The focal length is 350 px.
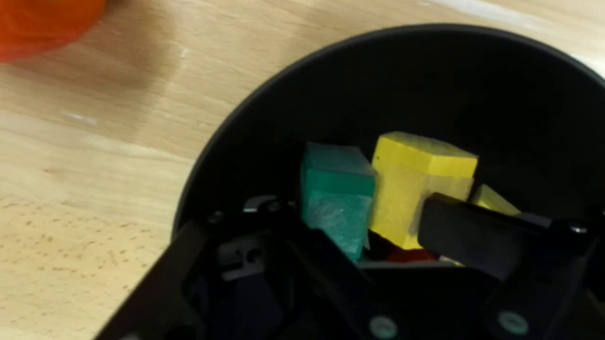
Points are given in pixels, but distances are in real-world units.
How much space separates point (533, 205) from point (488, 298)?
106mm

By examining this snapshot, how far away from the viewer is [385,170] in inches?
6.05

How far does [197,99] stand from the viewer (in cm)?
17.0

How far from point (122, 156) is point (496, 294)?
17.3cm

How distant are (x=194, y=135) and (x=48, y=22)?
0.07m

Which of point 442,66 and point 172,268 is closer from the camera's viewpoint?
point 172,268

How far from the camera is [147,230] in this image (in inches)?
7.38

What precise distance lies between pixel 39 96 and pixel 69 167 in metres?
0.04

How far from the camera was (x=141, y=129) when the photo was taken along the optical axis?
0.17m

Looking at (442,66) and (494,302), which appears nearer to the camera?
(494,302)

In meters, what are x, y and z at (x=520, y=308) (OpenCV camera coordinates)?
(0.044, 0.028, 0.071)

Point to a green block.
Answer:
[338,200]

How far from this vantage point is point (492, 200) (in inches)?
6.59

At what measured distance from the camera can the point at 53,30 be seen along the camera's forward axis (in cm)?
12.7

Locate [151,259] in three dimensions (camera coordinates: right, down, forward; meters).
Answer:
(-0.084, 0.048, 0.191)

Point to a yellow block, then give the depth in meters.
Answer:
(399, 203), 0.144 meters

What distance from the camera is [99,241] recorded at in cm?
19.0

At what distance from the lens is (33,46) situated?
0.13m

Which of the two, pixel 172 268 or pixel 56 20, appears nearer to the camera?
pixel 172 268
